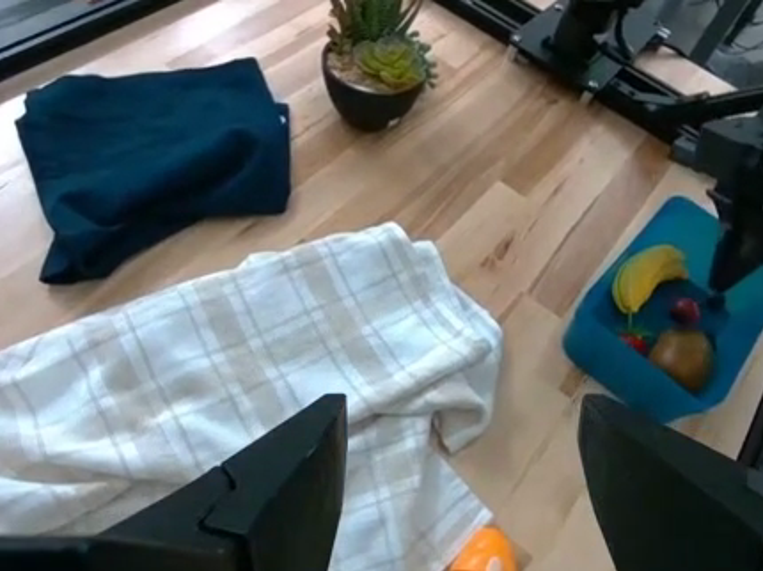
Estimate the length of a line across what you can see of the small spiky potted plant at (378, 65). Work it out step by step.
Real size ≈ 10.4 cm
Endpoints: (323, 65), (432, 65)
Size in pixels = 432 − 323 = 109 px
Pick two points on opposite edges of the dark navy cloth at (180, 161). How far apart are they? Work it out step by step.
Real size ≈ 21.3 cm
Endpoints: (37, 185), (289, 144)
Size in pixels = √((289 − 37)² + (185 − 144)²) = 255 px
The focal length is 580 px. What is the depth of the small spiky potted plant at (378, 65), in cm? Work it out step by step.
Depth = focal length × real size / size in pixels = 580 × 10.4 / 109 = 55.3 cm
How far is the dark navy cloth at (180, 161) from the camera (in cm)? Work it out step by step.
Depth = focal length × real size / size in pixels = 580 × 21.3 / 255 = 48.4 cm
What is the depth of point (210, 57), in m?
0.600
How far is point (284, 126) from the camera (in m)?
0.559
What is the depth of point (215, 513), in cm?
6.2
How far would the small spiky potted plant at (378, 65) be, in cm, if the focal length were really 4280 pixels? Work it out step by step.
Depth = focal length × real size / size in pixels = 4280 × 10.4 / 109 = 408.4 cm
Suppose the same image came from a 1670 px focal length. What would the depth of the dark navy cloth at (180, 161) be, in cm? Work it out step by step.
Depth = focal length × real size / size in pixels = 1670 × 21.3 / 255 = 139.5 cm
